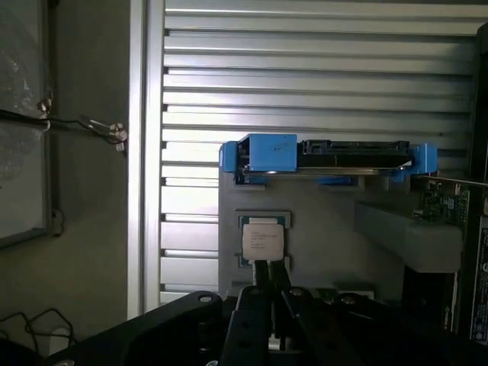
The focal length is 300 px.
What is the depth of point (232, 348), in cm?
7.4
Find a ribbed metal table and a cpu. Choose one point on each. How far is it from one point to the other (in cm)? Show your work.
Ribbed metal table: pixel (304, 75), depth ≈ 31.8 cm
Cpu: pixel (264, 240), depth ≈ 30.6 cm
Gap in the image plane ≈ 17.8 cm
Depth gap = 31.8 − 30.6 = 1.2 cm
Straight-line distance = √(gap in the image plane² + depth gap²) = √(17.8² + 1.2²) = 17.8 cm
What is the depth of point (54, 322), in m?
1.19
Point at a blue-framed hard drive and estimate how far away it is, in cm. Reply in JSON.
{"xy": [327, 155], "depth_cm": 16.7}
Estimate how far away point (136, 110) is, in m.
0.32
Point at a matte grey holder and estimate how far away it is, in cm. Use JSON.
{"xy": [319, 222], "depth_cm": 31.7}
